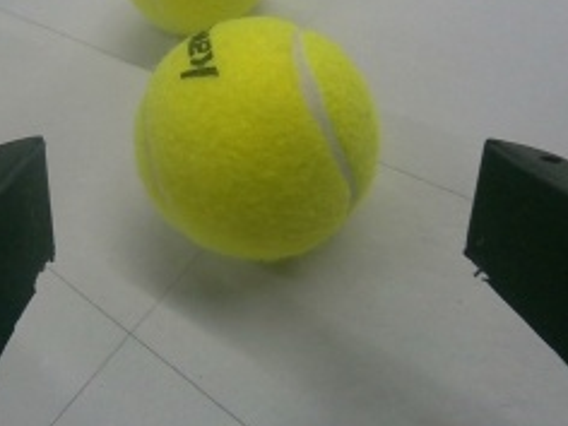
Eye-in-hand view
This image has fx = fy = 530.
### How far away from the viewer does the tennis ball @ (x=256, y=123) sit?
11.8 cm

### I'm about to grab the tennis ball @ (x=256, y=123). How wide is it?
6.0 cm

